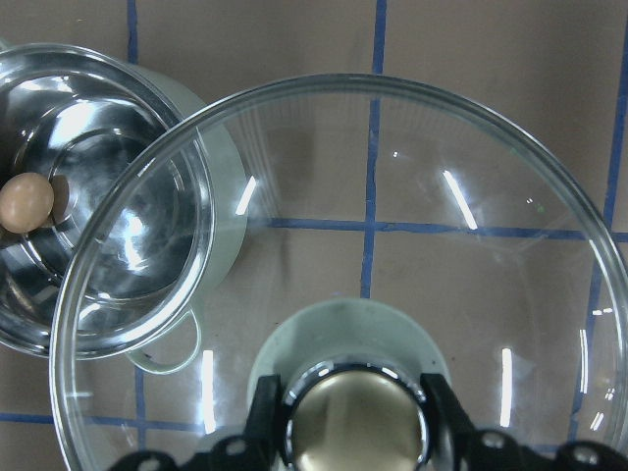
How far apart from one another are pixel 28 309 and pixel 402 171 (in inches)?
14.14

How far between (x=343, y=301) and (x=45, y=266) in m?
0.37

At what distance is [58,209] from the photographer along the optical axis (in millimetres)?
434

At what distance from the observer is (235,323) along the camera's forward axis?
0.49 metres

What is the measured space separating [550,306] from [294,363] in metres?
0.39

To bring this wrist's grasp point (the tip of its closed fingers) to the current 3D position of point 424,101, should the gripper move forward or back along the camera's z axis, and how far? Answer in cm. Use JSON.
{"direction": "forward", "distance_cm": 2.9}

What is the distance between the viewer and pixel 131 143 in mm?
425

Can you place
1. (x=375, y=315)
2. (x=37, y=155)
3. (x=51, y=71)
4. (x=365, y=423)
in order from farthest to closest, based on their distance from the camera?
(x=37, y=155) > (x=51, y=71) > (x=375, y=315) > (x=365, y=423)

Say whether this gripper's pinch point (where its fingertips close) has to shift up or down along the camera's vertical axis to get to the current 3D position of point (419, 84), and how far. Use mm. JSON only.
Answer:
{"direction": "up", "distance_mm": 119}

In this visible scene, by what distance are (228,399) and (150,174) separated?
0.37 m

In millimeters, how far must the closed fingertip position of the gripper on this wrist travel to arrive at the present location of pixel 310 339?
25

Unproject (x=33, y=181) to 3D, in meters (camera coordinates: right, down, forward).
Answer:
(-0.253, -0.049, 0.408)

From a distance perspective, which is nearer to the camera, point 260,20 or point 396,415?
point 396,415

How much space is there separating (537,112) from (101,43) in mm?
431

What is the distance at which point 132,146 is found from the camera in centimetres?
42.6

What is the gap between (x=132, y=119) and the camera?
41.1 cm

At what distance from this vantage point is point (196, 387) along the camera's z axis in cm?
50.3

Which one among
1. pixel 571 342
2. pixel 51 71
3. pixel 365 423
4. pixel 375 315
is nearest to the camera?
pixel 365 423

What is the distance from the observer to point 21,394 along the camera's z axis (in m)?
0.52

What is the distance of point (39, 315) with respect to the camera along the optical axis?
0.39 meters

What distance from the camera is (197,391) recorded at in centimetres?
50.3

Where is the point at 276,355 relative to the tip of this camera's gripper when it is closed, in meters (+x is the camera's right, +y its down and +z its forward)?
(-0.026, -0.015, 0.002)

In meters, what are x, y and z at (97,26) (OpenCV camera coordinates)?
(-0.215, -0.205, 0.447)

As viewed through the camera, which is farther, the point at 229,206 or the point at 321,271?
the point at 321,271

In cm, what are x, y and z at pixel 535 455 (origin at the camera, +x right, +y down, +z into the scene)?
(5.4, 5.4, 11.2)

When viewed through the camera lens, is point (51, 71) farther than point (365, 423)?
Yes

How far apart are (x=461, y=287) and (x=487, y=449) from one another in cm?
37.9
